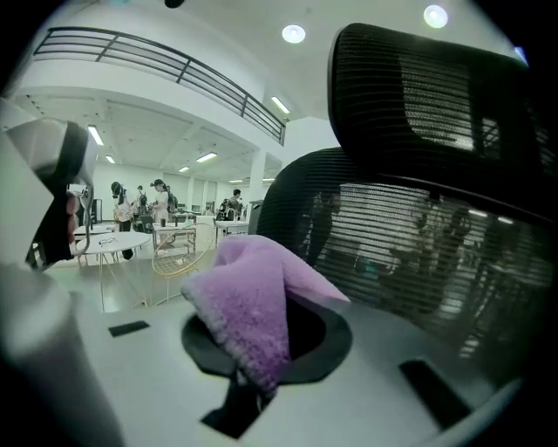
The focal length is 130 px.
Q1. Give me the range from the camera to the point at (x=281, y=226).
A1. roughly 12.4 centimetres

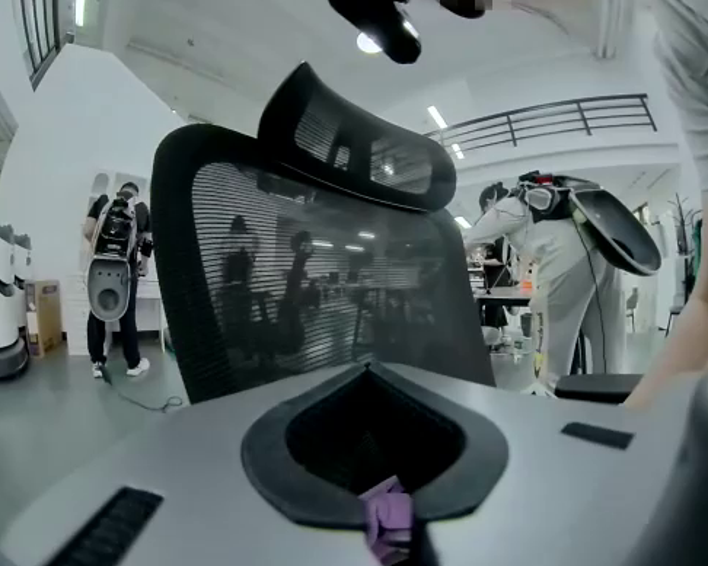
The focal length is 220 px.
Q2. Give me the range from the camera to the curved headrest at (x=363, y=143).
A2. roughly 27.9 centimetres

